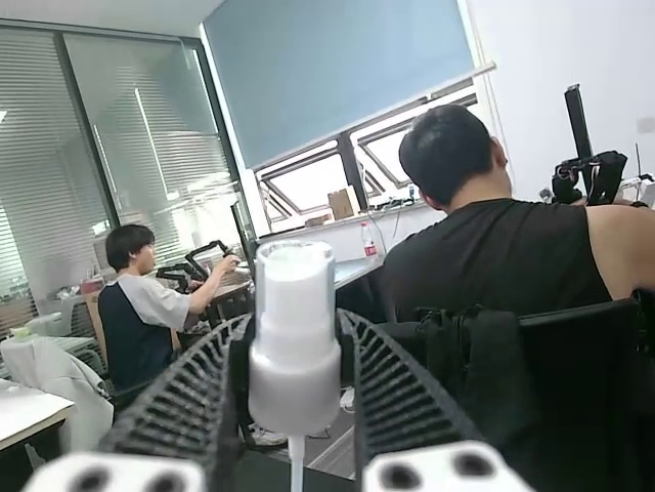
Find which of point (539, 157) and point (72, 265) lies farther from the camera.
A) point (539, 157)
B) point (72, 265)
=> B
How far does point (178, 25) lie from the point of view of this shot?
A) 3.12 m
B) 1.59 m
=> A
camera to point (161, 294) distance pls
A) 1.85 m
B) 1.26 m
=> A
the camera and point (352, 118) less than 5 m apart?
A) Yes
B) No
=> A
